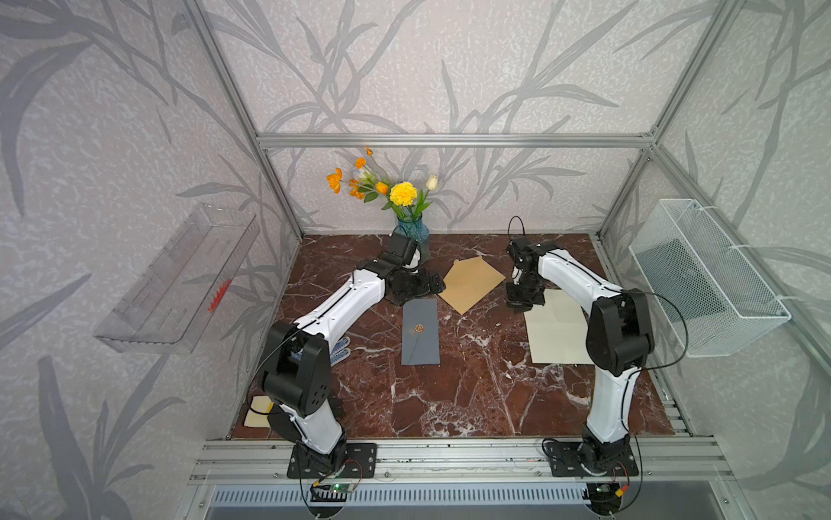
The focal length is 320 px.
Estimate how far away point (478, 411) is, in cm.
82.5
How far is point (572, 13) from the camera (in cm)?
74.5
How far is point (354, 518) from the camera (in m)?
0.693
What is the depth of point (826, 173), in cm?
56.0
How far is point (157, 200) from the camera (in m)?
0.653
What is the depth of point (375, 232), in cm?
125.1
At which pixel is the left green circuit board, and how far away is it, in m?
(346, 489), 0.709 m
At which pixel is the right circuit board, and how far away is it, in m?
(604, 499), 0.702 m
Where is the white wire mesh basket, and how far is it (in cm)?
(726, 311), 60.7 cm
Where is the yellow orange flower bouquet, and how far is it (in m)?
(365, 181), 1.029 m
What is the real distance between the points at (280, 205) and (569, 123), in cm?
98.7
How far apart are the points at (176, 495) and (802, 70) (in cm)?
152.8
